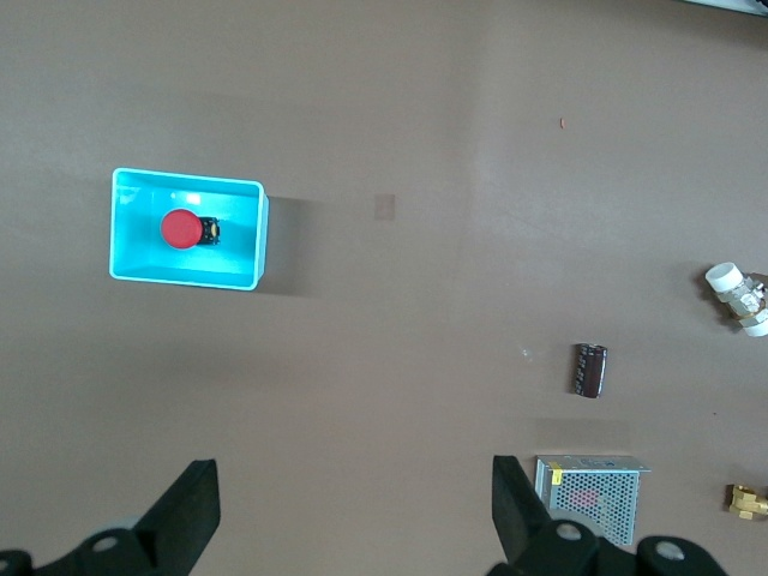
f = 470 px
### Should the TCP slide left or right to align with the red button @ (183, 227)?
Left.

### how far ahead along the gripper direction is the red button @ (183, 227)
29.3 cm.

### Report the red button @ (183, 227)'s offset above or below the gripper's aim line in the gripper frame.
Up 10.1 cm.

